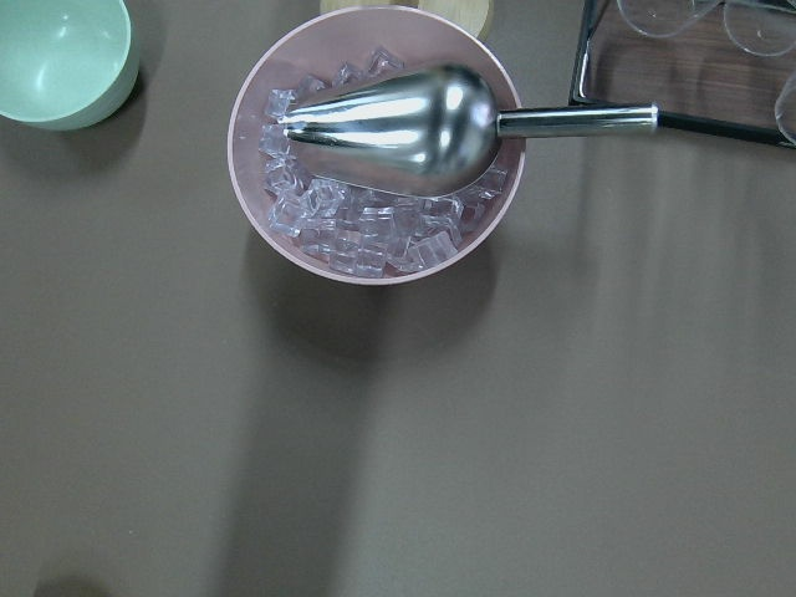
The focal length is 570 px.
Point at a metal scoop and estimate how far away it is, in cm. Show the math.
Pixel: (421, 131)
Edges: (455, 65), (482, 172)
Apparent size = √((482 - 455)² + (172 - 65)²) = 110 px
True size ≈ 7.0 cm
Distance = focal length · true size / apparent size = 570 · 7.0 / 110 = 36.3 cm
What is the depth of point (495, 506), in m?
0.425
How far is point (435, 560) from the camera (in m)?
0.420
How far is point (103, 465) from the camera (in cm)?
43.9
